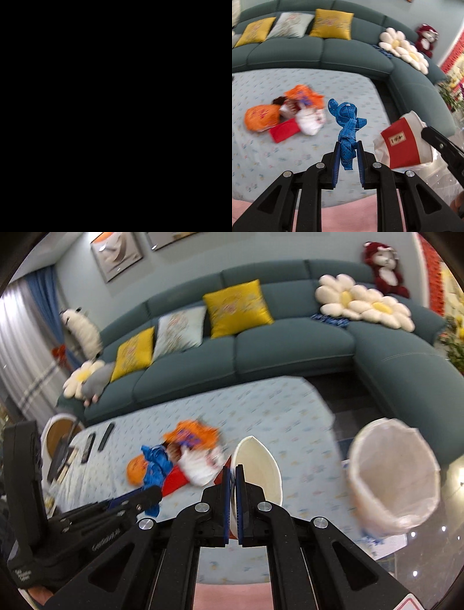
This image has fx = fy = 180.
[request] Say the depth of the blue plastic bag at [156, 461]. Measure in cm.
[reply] 18.6 centimetres.
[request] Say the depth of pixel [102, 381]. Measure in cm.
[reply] 119.9 centimetres.
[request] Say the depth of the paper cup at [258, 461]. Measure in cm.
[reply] 16.4 centimetres.
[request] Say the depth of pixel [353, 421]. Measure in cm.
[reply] 87.0 centimetres.
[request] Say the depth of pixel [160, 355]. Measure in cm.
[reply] 118.9 centimetres.
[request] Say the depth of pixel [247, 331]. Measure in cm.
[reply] 108.6 centimetres.
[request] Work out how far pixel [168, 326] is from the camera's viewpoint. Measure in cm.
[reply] 114.9 centimetres.
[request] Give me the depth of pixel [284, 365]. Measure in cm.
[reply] 87.6 centimetres.
